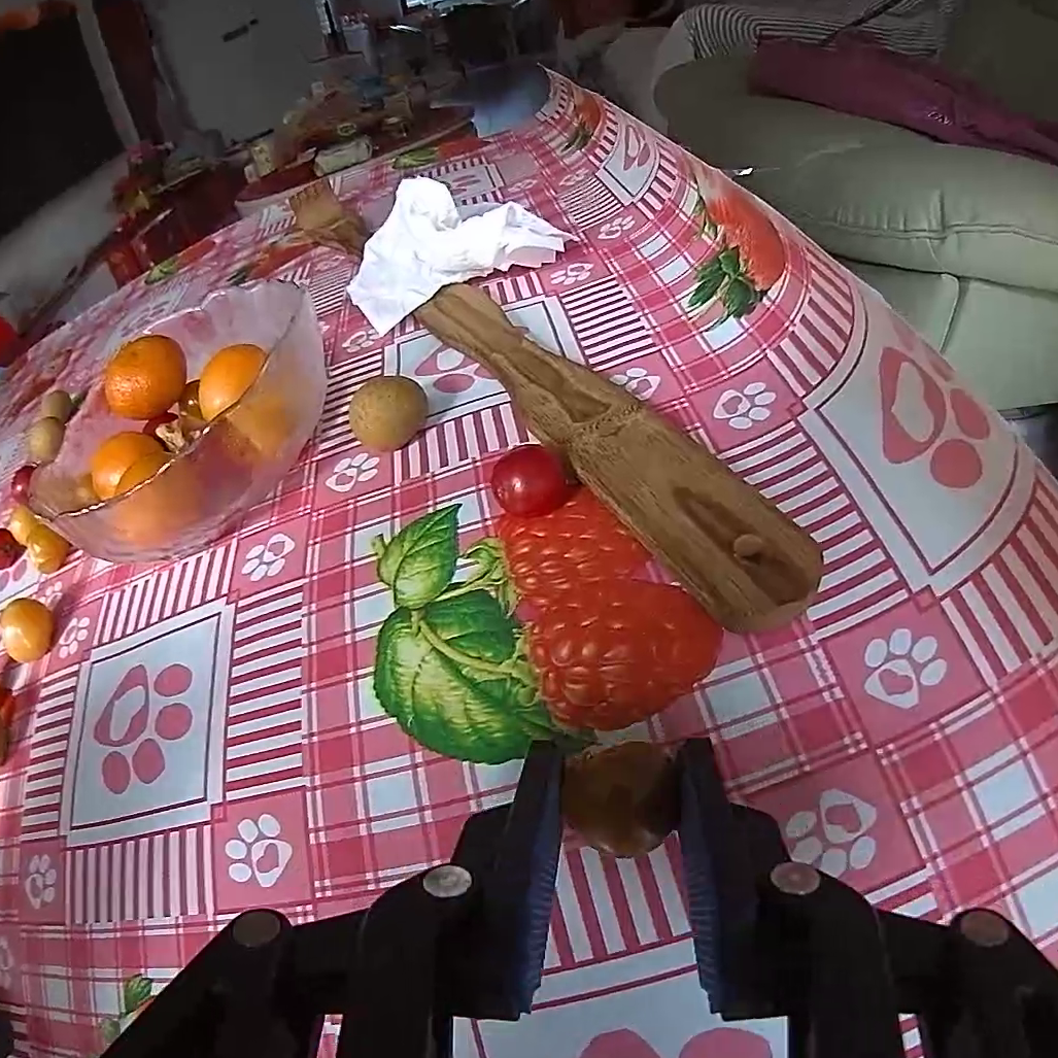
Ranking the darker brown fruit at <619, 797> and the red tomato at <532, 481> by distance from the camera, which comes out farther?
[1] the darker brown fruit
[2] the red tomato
2
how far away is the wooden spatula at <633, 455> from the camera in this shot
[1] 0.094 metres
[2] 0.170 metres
2
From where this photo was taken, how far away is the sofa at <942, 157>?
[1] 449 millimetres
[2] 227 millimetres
1
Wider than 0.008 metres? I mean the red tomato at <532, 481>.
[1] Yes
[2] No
1
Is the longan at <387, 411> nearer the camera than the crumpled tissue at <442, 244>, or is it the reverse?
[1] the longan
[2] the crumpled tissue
1
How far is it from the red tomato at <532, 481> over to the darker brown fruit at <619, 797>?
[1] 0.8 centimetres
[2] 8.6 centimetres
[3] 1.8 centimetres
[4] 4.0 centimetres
2
